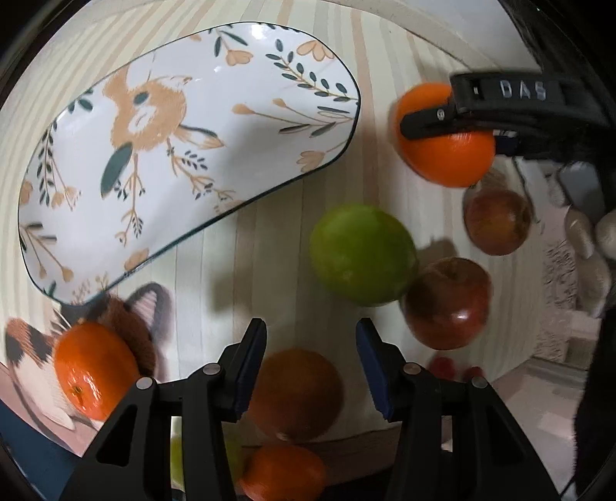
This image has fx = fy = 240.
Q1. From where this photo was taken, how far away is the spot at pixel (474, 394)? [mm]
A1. 55mm

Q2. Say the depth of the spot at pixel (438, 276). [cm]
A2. 13.3cm

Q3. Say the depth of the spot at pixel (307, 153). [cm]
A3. 13.3cm

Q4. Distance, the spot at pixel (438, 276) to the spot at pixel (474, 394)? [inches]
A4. 3.5in

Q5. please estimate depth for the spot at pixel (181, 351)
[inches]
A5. 5.1in

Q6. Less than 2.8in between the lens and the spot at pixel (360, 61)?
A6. no

